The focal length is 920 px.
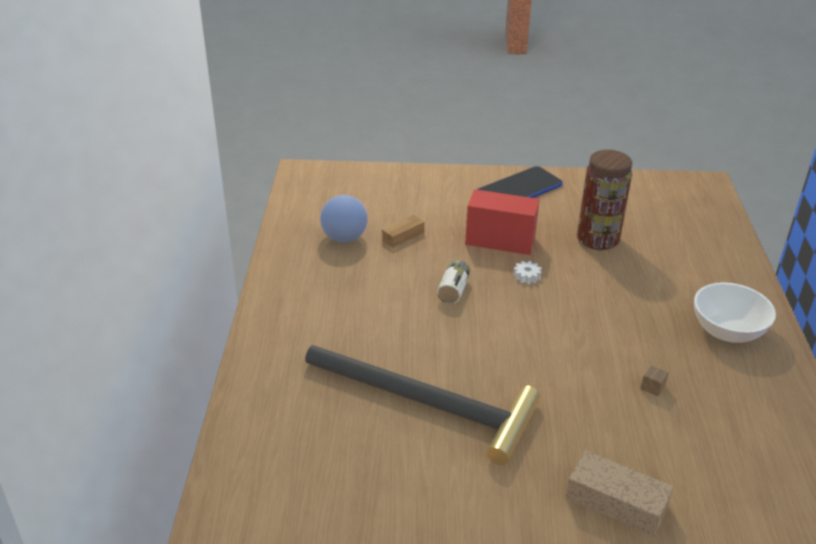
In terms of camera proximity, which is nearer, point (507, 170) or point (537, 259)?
point (537, 259)

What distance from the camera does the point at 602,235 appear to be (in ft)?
4.46

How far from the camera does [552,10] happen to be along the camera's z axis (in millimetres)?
4284

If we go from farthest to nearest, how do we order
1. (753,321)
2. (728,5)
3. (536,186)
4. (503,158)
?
(728,5) → (503,158) → (536,186) → (753,321)

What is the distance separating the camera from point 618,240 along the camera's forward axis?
1.38 metres

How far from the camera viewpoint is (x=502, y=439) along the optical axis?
1040 millimetres

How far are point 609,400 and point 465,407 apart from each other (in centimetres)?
18.5

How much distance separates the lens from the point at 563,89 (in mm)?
3616

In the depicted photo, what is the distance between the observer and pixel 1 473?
81.0cm

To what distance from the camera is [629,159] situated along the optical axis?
1320 millimetres

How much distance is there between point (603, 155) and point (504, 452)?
1.661 ft

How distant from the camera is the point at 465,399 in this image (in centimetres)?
109.3

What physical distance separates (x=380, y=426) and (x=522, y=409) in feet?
0.56

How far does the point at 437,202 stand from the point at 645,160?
188.5 centimetres

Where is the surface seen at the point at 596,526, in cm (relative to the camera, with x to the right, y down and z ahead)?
(20.1, 27.1, 97.8)

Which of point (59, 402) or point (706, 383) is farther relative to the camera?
point (706, 383)

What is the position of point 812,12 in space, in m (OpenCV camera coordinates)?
(1.896, -1.218, 4.306)
